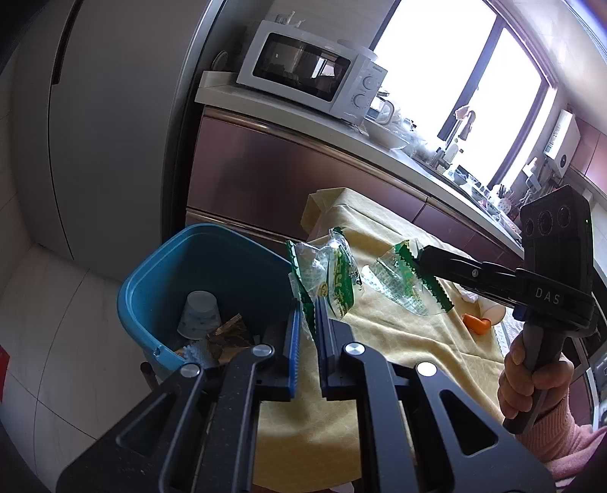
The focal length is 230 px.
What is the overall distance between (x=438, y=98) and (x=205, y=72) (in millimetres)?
1289

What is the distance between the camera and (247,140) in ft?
1.777

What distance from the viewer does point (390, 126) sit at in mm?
979

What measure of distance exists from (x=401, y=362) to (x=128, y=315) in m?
0.267

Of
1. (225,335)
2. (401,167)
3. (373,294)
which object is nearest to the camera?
(373,294)

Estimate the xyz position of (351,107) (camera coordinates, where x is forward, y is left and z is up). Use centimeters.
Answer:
(67.6, -15.2, 46.2)

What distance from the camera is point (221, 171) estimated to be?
23.44 inches

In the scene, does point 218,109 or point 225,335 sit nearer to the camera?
point 225,335

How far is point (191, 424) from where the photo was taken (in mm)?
48

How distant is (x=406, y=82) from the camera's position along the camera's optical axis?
3.219 ft

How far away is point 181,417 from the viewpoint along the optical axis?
4.5 cm

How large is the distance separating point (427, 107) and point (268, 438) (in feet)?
5.045

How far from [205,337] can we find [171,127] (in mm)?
465

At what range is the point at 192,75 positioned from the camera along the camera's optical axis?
1.285 feet

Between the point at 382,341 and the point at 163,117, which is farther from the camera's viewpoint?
the point at 163,117

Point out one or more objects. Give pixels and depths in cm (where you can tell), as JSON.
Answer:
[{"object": "paper cup", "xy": [199, 315], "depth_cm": 33.5}, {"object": "yellow cloth", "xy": [398, 341], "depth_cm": 21.8}, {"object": "blue bin", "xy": [159, 266], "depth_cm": 24.8}, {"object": "fridge", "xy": [114, 114]}]

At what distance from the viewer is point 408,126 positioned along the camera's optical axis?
3.356ft

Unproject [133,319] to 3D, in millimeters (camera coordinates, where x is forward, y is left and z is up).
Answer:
(167, 162, -70)
